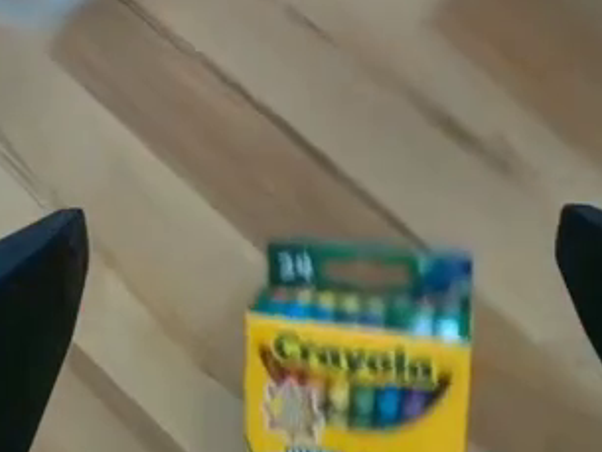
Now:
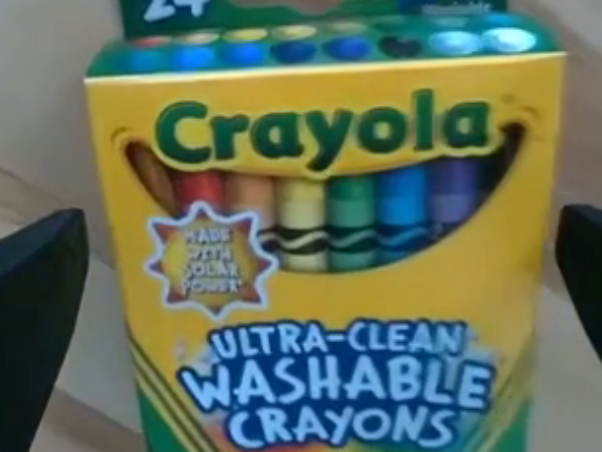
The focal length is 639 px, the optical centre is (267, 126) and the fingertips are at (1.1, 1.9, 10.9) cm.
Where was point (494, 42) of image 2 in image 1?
[440, 329]
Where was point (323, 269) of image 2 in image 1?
[346, 426]
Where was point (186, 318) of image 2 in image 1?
[276, 437]
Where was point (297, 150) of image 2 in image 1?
[338, 365]
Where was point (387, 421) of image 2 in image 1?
out of view
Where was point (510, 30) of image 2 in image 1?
[451, 324]
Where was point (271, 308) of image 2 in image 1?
[319, 443]
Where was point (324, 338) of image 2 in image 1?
out of view
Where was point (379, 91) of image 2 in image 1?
[380, 343]
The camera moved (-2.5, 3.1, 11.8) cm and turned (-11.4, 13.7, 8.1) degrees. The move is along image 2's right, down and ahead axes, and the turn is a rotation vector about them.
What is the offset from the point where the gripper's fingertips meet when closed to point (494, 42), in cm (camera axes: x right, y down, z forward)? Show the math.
Same point in image 1: (440, 329)
Lens distortion: small
With the camera's turn undone = (440, 329) rotated by (11.4, -13.7, -8.1) degrees = (296, 177)
Disparity in x = 296 - 494 = -198 px
Pixels from centre = 296 - 267 = 29 px
Depth = (focal length * move right - pixels from centre * move ahead) / disparity = (639 * (-2.5) - 29 * 11.8) / (-198) = (-1597.5 - 342.2) / (-198) = -1939.7 / (-198) = 9.8 cm
Right of the camera = (x - centre x) * depth / focal length = (494 - 267) * 9.8 / 639 = 3.5 cm
Down from the camera = (y - centre y) * depth / focal length = (42 - 126) * 9.8 / 639 = -1.3 cm
From the fingertips = (right, down, depth) - fingertips = (3.5, -1.3, 9.8) - (1.1, 1.9, 10.9) = (2.4, -3.2, -1.1) cm
Would closing now pinch that exact spot? no
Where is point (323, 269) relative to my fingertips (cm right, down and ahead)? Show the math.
Same point in image 1: (346, 426)
Lens distortion: small
With the camera's turn undone = (346, 426) rotated by (11.4, -13.7, -8.1) degrees = (222, 278)
Disparity in x = 222 - 323 = -101 px
Pixels from centre = 222 - 267 = -45 px
Depth = (focal length * move right - pixels from centre * move ahead) / disparity = (639 * (-2.5) - (-45) * 11.8) / (-101) = (-1597.5 - (-531)) / (-101) = -1066.5 / (-101) = 10.6 cm
Right of the camera = (x - centre x) * depth / focal length = (323 - 267) * 10.6 / 639 = 0.9 cm
Down from the camera = (y - centre y) * depth / focal length = (269 - 126) * 10.6 / 639 = 2.4 cm
From the fingertips = (right, down, depth) - fingertips = (0.9, 2.4, 10.6) - (1.1, 1.9, 10.9) = (-0.2, 0.5, -0.3) cm
Would closing now pinch that exact spot? yes
